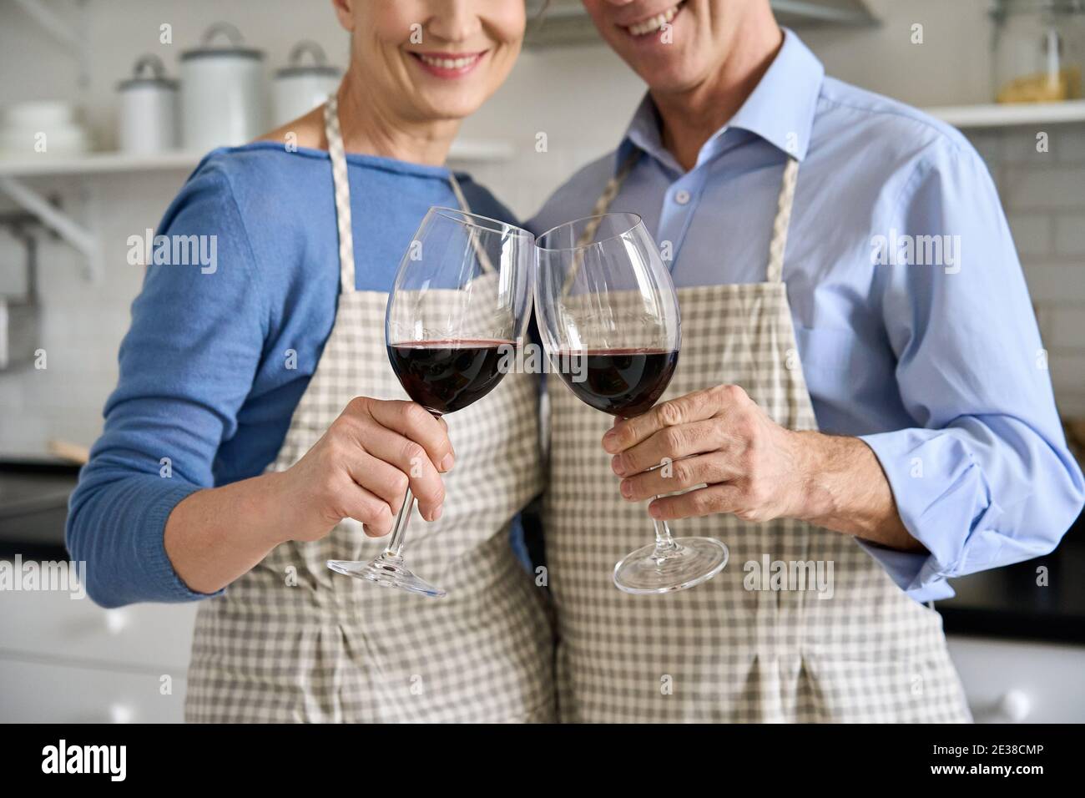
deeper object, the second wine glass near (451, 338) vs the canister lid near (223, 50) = the canister lid
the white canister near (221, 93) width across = 0.12 m
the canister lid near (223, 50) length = 0.11 m
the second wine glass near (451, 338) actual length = 0.26 m
